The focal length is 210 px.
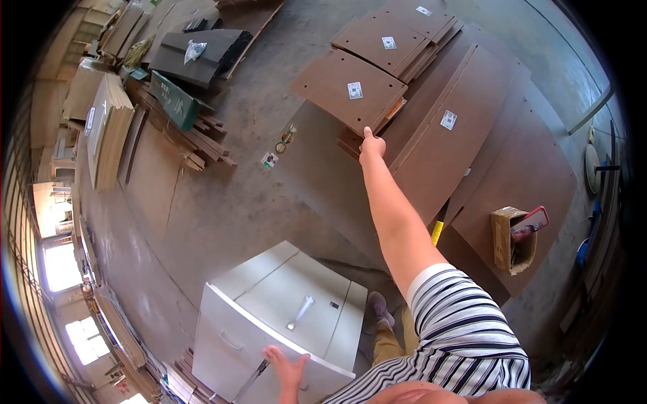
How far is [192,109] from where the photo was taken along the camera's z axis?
1182mm

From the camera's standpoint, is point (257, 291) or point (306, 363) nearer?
point (306, 363)

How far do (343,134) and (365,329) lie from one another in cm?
114.8

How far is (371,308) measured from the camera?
104.4cm

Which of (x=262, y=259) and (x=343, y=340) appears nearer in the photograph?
(x=343, y=340)

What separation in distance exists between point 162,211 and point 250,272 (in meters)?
1.56

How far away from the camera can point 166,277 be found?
65.37 inches

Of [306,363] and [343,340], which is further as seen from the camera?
[343,340]

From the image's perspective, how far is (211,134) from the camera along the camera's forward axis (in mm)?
1312

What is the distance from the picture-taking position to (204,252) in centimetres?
144.0

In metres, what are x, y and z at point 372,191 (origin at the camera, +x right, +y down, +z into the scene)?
(0.113, -0.023, 0.430)

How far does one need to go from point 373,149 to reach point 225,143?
1179 mm

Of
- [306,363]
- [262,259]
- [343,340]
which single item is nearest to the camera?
[306,363]

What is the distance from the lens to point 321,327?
2.082 feet

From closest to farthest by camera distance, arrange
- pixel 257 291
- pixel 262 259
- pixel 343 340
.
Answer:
pixel 343 340 < pixel 257 291 < pixel 262 259

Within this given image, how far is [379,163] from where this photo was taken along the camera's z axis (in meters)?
0.45

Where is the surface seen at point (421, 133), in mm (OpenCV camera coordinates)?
(311, -208, 553)

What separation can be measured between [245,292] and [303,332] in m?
0.24

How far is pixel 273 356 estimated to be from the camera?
48.4 cm

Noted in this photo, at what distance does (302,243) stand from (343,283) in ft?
1.16

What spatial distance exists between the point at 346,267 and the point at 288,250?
397mm

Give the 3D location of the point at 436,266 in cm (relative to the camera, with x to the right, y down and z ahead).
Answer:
(16.1, 8.9, 24.0)

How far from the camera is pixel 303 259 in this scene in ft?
3.48
